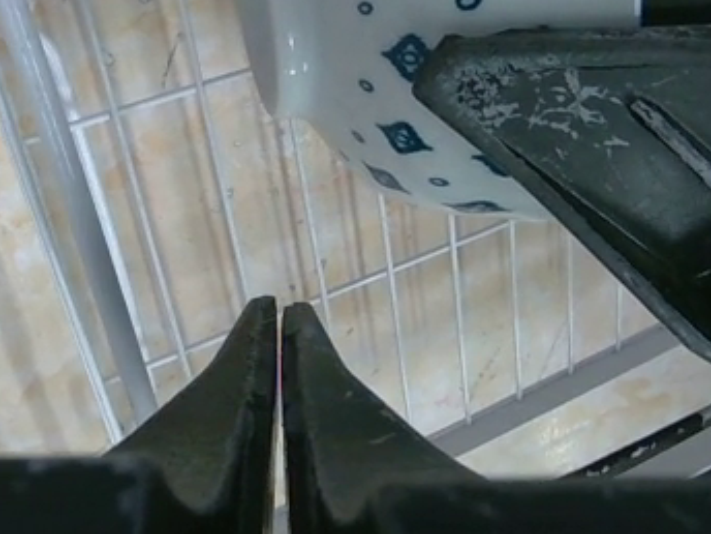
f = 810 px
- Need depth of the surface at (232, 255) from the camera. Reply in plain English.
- Roughly 309 mm.
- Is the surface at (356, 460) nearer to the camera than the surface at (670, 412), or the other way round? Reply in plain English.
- The surface at (356, 460) is the nearer one.
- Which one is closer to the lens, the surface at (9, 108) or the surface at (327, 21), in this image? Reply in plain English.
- The surface at (327, 21), I think.
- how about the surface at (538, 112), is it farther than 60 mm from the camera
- Yes.
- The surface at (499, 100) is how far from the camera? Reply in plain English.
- About 139 mm.
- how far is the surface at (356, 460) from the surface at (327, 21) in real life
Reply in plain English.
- It comes to 98 mm.
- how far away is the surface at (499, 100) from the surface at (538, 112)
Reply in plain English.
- It's about 7 mm.
